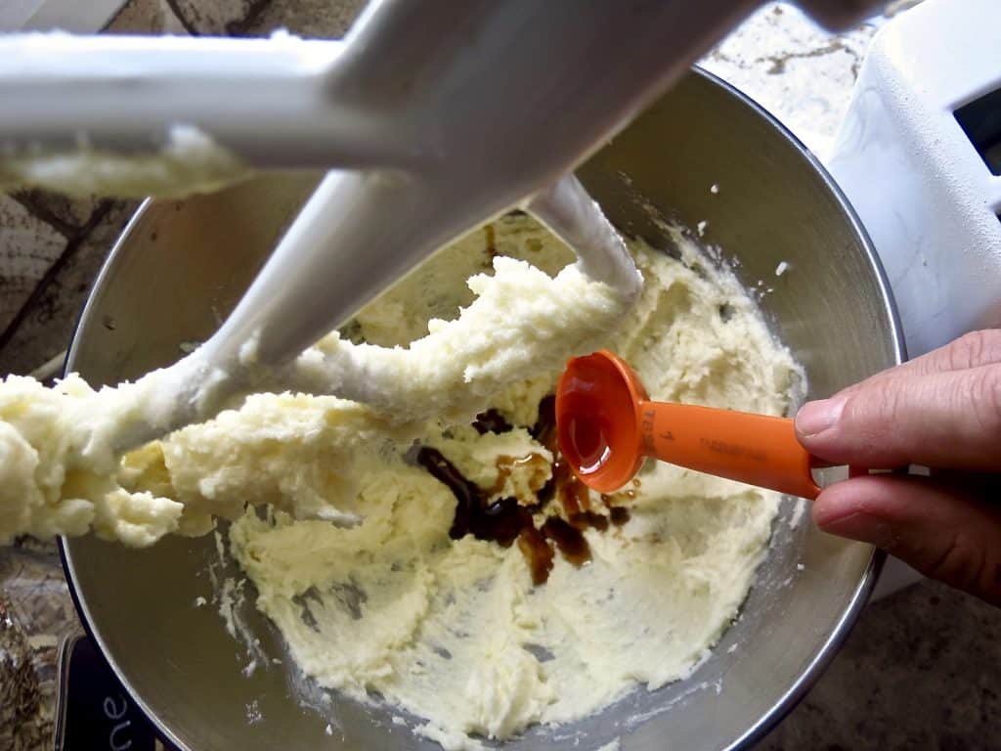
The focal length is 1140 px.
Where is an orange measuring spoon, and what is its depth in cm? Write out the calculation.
Position in the image: (668, 433)
Edge pixels: (555, 406), (809, 467)
Span in pixels = sqrt((809 - 555)^2 + (467 - 406)^2) = 261 px
Physical span ≈ 6.2 cm
Distance = focal length * physical span / span in pixels = 1140 * 6.2 / 261 = 27.1 cm
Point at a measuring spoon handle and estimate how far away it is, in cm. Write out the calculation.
Position in the image: (730, 446)
Edge pixels: (641, 419), (809, 469)
Span in pixels = sqrt((809 - 641)^2 + (469 - 419)^2) = 175 px
Physical span ≈ 3.9 cm
Distance = focal length * physical span / span in pixels = 1140 * 3.9 / 175 = 25.4 cm
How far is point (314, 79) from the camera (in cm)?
15.5
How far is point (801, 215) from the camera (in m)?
0.27
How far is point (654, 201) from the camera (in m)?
0.30
